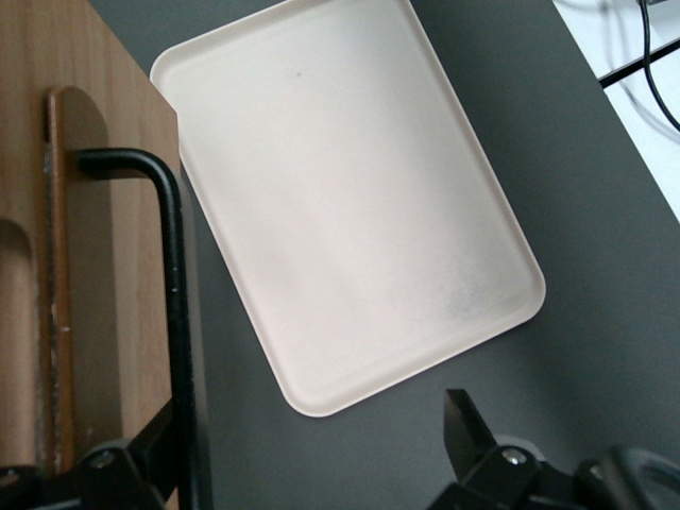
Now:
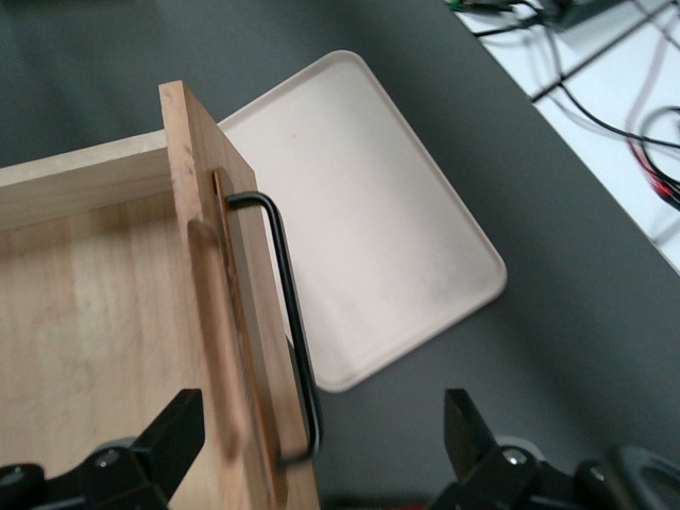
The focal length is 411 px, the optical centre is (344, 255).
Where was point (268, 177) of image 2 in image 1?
[255, 125]
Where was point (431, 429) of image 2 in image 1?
[428, 474]
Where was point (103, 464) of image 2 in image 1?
on the gripper
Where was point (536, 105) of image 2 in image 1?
[604, 92]
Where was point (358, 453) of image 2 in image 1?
[333, 496]
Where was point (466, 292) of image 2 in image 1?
[493, 310]
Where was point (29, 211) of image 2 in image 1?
out of view
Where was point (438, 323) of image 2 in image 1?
[453, 344]
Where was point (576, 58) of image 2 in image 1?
[659, 43]
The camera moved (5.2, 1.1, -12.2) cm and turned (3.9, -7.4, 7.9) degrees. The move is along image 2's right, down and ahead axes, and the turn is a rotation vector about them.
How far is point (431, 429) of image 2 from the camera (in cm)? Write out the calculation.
In image 1: (428, 474)
Lens distortion: small
Corrected for the turn = (428, 474) rotated by (-3.9, 7.4, -7.9) degrees = (524, 503)
Disparity in x = 524 - 431 = 93 px
Pixels from centre = 524 - 344 = 180 px
Depth = (focal length * move right - pixels from centre * move ahead) / disparity = (411 * 5.2 - 180 * (-12.2)) / 93 = (2137.2 - (-2196)) / 93 = 4333.2 / 93 = 46.6 cm
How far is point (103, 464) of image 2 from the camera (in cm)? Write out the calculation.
In image 1: it moves with the camera, so can't triangulate
Estimated depth ≈ 9.6 cm
